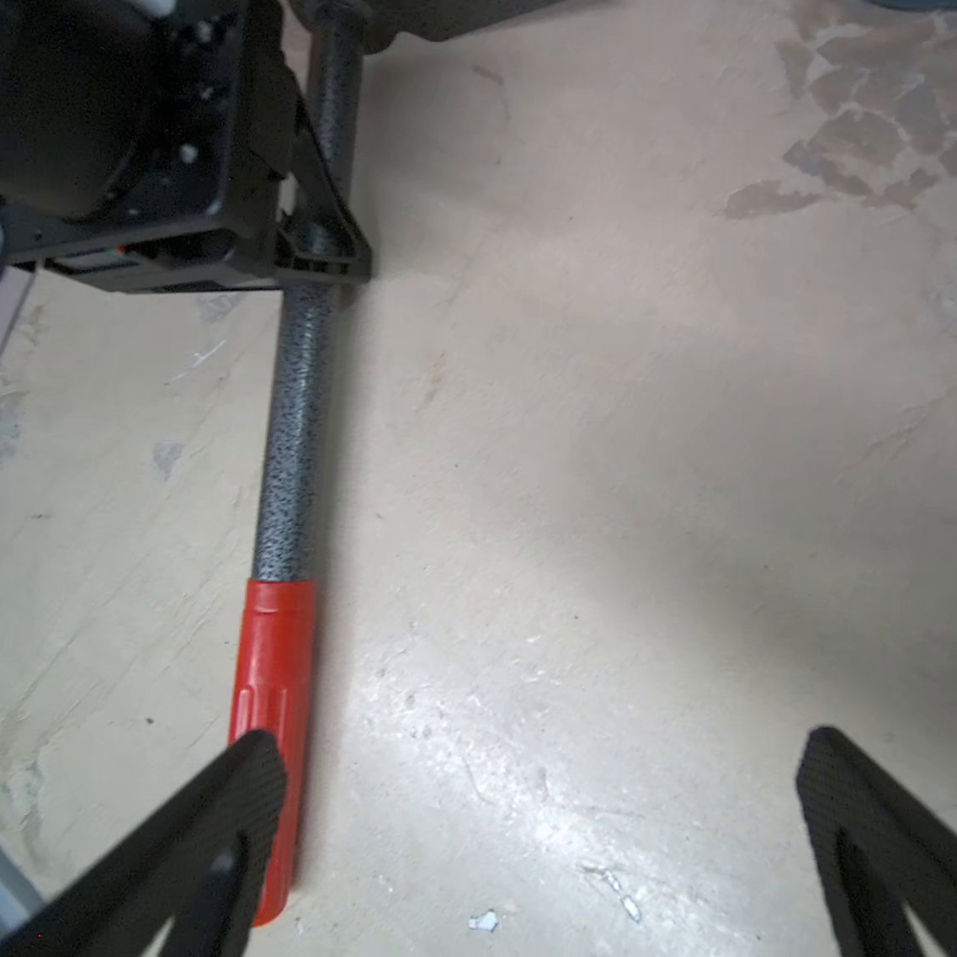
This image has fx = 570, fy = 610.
The gripper tips — how far from the red grip at pixel (269, 674)?

15.9 cm

Quick one: lateral offset from the jaws to the speckled grey shaft at pixel (301, 417)?

9.6 cm left

Along the line the hand is pointing, how far ahead of the fingertips does the speckled grey shaft at pixel (301, 417) lie?

14.3 cm

